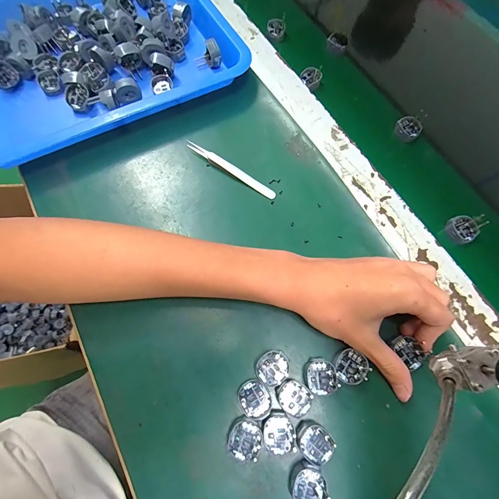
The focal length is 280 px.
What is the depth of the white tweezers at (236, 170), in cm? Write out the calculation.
Opposite edges: (187, 142), (275, 197)
True span across the line of sight ≈ 11.2 cm
Span in the image = sqrt((275 - 187)^2 + (197 - 142)^2) = 104 px
Distance from the camera = focal length * true span / span in the image = 280 * 11.2 / 104 = 30.2 cm
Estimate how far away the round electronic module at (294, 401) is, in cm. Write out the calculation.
Opposite edges: (280, 384), (307, 412)
True span across the line of sight ≈ 3.1 cm
Span in the image = sqrt((307 - 280)^2 + (412 - 384)^2) = 39 px
Distance from the camera = focal length * true span / span in the image = 280 * 3.1 / 39 = 22.3 cm
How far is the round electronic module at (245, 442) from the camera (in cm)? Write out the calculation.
Opposite edges: (244, 416), (244, 461)
True span across the line of sight ≈ 3.5 cm
Span in the image = 461 - 416 = 45 px
Distance from the camera = focal length * true span / span in the image = 280 * 3.5 / 45 = 21.8 cm
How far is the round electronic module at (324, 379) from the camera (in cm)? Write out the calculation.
Opposite edges: (320, 358), (320, 396)
True span across the line of sight ≈ 3.1 cm
Span in the image = 396 - 358 = 38 px
Distance from the camera = focal length * true span / span in the image = 280 * 3.1 / 38 = 22.8 cm
